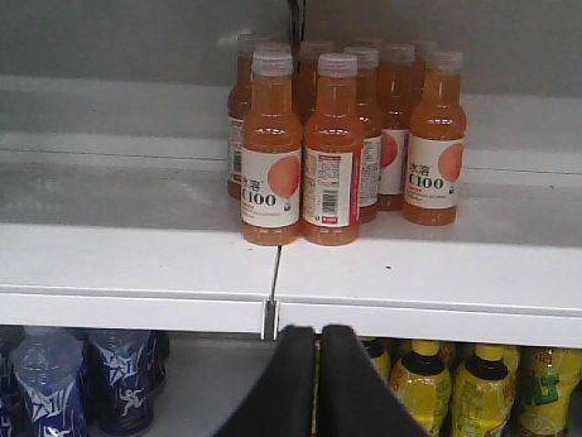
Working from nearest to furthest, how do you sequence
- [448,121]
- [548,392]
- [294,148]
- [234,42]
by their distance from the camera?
[294,148] < [448,121] < [548,392] < [234,42]

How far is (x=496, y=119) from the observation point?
84.0cm

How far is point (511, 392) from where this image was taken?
2.276ft

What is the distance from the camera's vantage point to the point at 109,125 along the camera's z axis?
0.868m

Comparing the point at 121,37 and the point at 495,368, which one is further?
the point at 121,37

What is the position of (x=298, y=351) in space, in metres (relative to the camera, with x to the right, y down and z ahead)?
(0.001, 0.022, 0.103)

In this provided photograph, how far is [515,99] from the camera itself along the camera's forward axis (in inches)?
32.62

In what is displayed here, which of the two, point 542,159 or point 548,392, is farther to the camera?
point 542,159

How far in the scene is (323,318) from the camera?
57.3 centimetres

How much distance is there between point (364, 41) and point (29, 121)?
0.467 m

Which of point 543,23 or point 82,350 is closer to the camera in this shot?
point 82,350

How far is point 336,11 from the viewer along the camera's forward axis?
0.805 meters

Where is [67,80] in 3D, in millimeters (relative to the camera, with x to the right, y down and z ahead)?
(-297, -184, 850)

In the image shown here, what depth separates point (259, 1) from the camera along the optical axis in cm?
79.6

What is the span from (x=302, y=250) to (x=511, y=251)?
227mm

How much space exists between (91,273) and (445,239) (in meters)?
0.373

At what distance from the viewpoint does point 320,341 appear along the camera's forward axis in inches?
4.28

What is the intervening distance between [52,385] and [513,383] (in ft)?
1.663

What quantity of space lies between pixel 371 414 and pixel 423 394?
0.632 m

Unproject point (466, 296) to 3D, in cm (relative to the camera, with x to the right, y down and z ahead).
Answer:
(16.4, 7.3, 58.0)

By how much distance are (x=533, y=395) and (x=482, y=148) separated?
1.086 feet

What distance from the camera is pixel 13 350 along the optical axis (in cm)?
72.3

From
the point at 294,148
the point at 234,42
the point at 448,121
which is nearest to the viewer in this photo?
the point at 294,148
